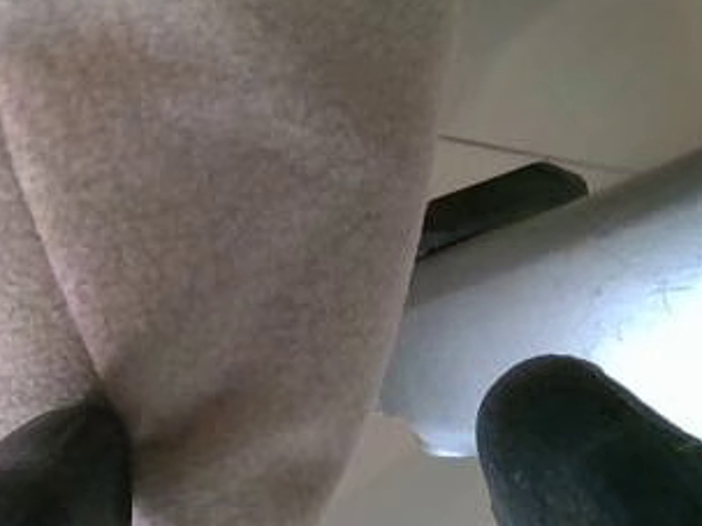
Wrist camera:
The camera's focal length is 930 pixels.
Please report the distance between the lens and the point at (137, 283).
8.8 cm
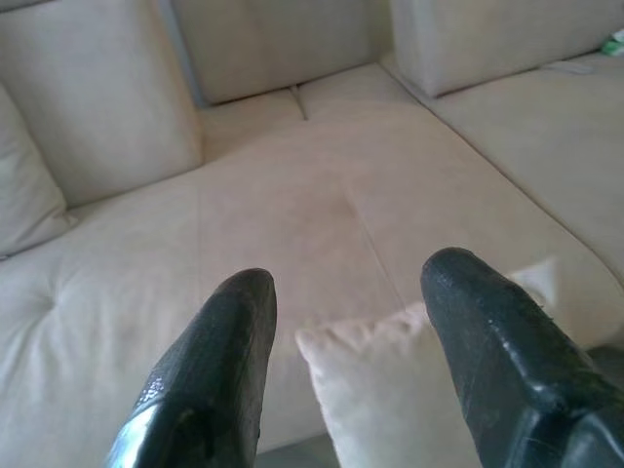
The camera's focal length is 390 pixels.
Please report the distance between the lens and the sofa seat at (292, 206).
72.5 cm
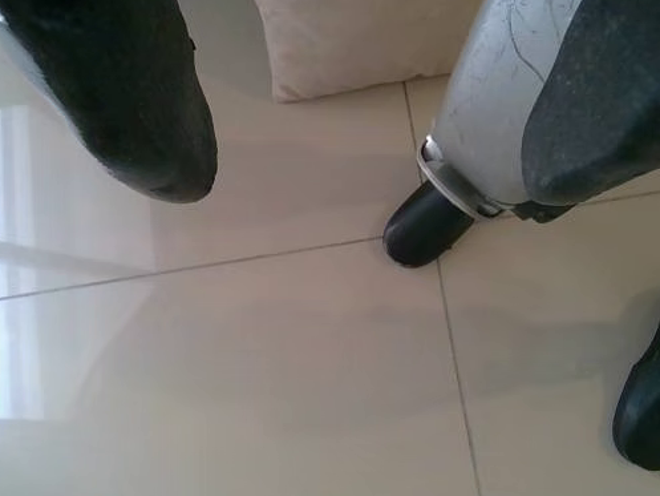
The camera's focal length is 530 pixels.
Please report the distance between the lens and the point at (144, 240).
65.6 cm
